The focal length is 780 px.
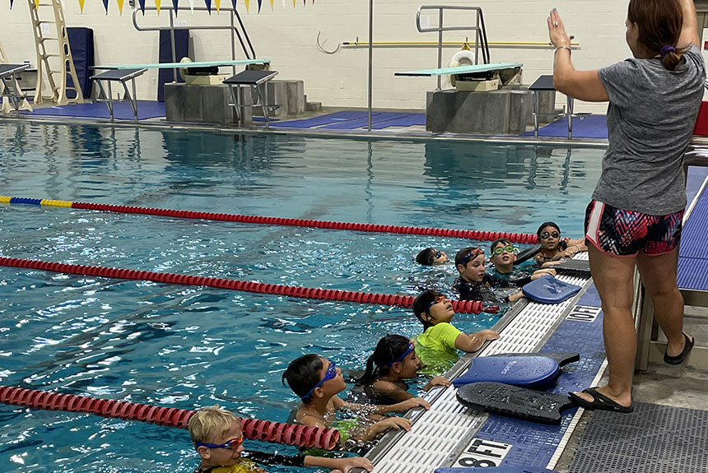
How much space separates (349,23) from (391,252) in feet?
39.1

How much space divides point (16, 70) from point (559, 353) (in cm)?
1559

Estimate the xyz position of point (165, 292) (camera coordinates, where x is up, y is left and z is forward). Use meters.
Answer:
(-0.41, 1.38, 5.69)

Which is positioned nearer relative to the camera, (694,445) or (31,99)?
(694,445)

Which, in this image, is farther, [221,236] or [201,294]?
[221,236]

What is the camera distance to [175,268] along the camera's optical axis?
6254mm

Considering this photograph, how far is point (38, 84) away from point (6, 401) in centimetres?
1671

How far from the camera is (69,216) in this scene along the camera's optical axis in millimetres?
8000

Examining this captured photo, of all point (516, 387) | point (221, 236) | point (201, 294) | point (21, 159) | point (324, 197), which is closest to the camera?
point (516, 387)

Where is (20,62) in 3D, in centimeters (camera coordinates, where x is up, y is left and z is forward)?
(459, 883, 2058)

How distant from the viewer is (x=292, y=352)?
15.2 ft

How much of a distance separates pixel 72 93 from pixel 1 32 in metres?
2.75

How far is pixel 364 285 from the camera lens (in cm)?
586

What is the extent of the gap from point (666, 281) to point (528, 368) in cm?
72

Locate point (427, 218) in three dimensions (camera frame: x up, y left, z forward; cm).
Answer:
(18, -75, 787)

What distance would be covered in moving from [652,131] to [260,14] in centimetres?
1656

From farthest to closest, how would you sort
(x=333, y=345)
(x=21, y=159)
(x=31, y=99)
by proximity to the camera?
(x=31, y=99), (x=21, y=159), (x=333, y=345)

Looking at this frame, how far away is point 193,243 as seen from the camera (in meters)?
7.04

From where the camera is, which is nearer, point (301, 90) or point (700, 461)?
point (700, 461)

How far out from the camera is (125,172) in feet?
34.4

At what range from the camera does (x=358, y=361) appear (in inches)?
179

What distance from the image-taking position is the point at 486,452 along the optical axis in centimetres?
287

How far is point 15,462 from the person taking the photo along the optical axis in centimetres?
341
